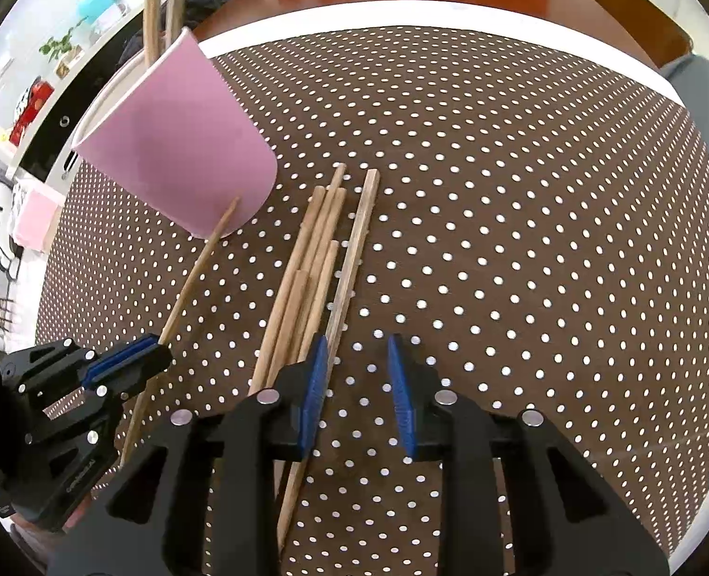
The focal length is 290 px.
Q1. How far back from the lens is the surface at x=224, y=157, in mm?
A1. 126 mm

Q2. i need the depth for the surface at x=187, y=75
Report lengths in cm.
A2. 8.3 cm

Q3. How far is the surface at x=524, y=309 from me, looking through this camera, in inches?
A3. 4.5 in

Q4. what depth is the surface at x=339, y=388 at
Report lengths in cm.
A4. 12.6 cm

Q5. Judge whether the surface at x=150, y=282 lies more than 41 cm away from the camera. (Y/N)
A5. N

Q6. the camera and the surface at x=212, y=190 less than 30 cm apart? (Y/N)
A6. Y

